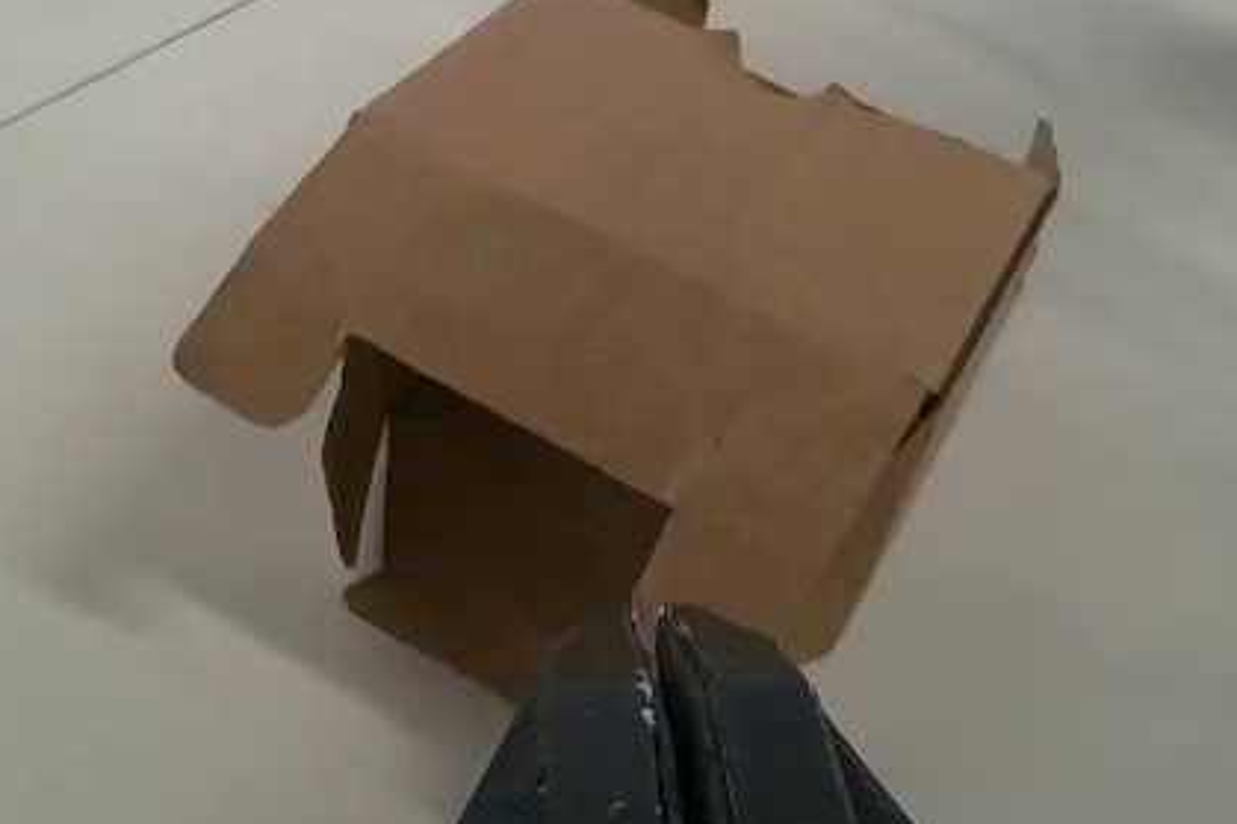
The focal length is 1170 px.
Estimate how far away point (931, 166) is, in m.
0.191
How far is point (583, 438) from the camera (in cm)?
15.1
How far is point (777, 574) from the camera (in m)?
0.139
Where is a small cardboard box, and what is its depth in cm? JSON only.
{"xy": [650, 305], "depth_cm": 16.4}
